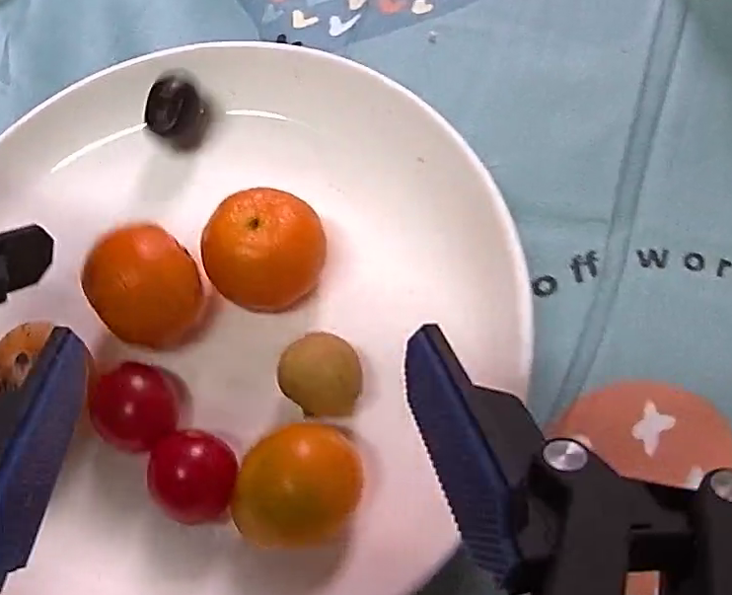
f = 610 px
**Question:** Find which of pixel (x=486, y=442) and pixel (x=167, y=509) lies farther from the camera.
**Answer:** pixel (x=167, y=509)

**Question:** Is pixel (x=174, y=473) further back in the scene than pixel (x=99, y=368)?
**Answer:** no

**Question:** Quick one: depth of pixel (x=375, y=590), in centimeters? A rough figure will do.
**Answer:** 17 cm

